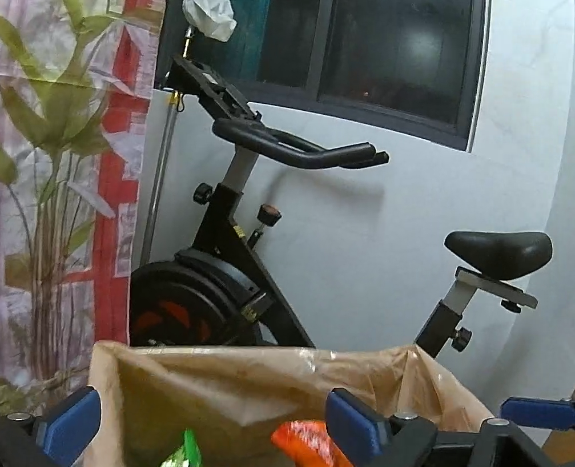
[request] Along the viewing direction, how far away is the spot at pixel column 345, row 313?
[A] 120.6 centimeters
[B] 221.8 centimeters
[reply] A
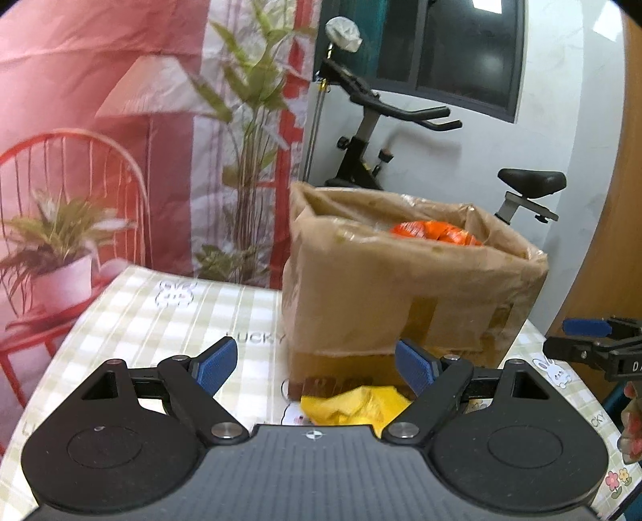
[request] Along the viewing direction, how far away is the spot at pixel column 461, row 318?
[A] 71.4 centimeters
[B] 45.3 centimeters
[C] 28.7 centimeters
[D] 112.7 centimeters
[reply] C
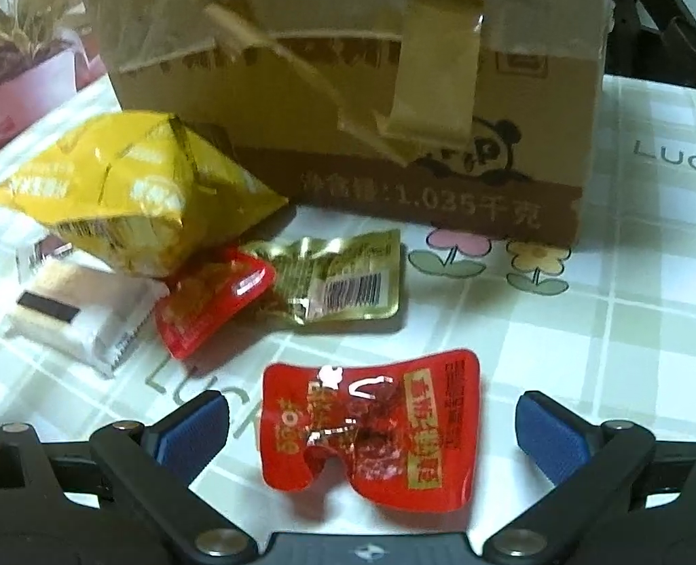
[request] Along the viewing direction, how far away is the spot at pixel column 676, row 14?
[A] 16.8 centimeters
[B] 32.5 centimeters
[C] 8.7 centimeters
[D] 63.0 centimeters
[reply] D
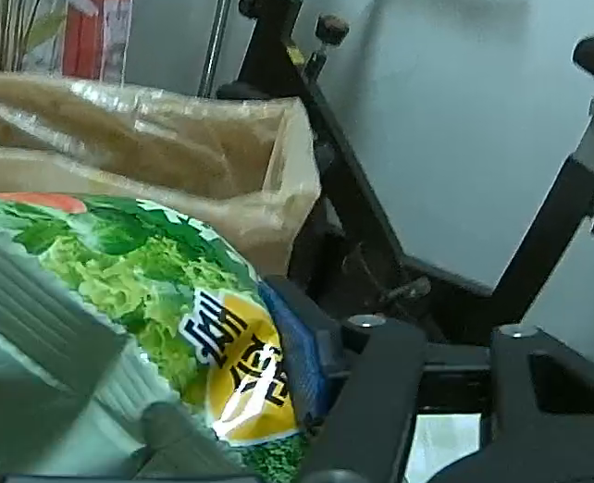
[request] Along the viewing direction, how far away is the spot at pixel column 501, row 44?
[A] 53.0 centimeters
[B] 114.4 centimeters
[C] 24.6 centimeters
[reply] B
